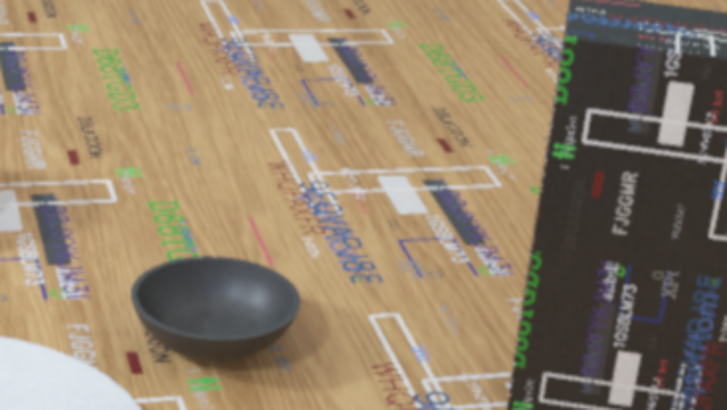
The direct distance between the surface at (x=123, y=313) and the bowl near (x=214, y=306) works out to 0.044 m.
In camera coordinates, the bowl near (x=214, y=306) has a depth of 0.834 m.
Looking through the camera, the surface at (x=498, y=341) is about 0.839 m away.
